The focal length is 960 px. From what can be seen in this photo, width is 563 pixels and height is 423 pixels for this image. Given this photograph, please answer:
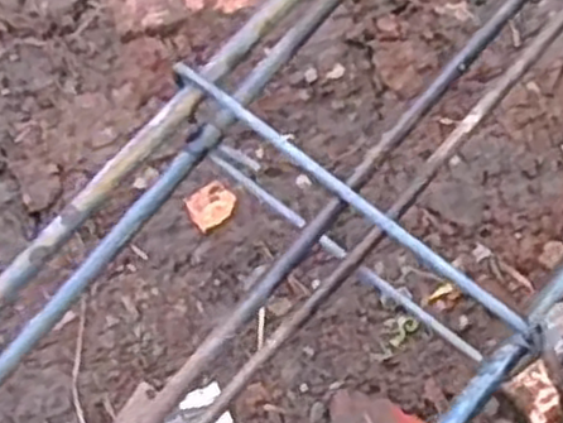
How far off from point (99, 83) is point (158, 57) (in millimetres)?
48

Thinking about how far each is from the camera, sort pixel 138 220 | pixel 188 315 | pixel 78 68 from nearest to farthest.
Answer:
pixel 138 220 < pixel 188 315 < pixel 78 68

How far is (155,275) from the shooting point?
65.2 centimetres

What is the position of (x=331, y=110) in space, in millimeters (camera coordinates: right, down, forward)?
(35, -71, 688)

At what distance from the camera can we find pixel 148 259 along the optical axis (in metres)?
0.66

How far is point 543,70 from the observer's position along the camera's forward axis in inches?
27.25

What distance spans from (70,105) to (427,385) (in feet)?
1.05

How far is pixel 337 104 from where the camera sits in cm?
68.9

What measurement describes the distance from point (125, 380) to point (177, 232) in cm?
10.9

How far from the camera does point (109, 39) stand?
705 millimetres

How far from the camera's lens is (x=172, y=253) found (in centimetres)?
65.8

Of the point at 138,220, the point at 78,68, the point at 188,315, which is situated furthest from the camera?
the point at 78,68

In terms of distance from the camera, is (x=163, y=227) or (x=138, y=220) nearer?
(x=138, y=220)

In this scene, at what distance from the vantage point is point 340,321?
2.079ft

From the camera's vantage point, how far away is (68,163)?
2.220 ft

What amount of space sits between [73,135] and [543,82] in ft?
1.10

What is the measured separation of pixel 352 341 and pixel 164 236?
14.9 cm

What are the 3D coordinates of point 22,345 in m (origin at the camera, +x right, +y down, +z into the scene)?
(-0.124, 0.064, 0.455)

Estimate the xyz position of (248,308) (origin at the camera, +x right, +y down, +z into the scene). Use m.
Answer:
(-0.013, 0.039, 0.380)

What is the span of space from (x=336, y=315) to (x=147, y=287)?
0.425 ft

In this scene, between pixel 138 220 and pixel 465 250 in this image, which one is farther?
pixel 465 250

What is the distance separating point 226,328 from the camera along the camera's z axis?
377 mm
